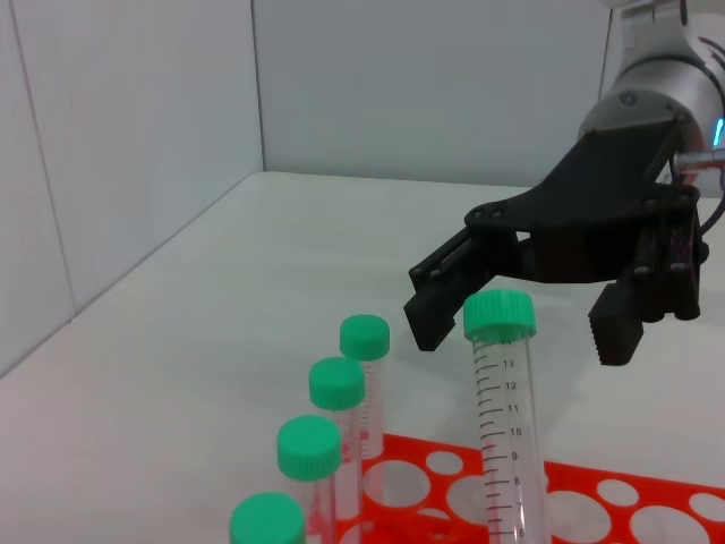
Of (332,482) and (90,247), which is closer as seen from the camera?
(332,482)

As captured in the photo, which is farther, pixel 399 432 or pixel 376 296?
pixel 376 296

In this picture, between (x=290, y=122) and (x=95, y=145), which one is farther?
(x=290, y=122)

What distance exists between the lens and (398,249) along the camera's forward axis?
0.625m

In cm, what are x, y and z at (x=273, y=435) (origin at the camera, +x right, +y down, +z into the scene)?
(-4.7, 9.2, 39.7)

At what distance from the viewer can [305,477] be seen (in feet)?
0.710

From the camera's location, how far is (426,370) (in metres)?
0.457

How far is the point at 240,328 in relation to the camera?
0.502 meters

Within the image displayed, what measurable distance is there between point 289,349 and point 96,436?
13.6cm

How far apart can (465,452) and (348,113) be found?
1.774 feet

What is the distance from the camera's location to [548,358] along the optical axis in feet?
1.540

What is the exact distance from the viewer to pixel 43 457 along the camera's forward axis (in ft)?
1.252

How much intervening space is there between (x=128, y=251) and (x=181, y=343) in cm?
13.1

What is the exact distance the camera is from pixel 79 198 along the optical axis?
1.655 feet

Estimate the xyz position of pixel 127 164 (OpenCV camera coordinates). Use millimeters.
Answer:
(-182, -88, 556)

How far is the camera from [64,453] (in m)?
0.384

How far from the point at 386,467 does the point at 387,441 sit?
1.7cm
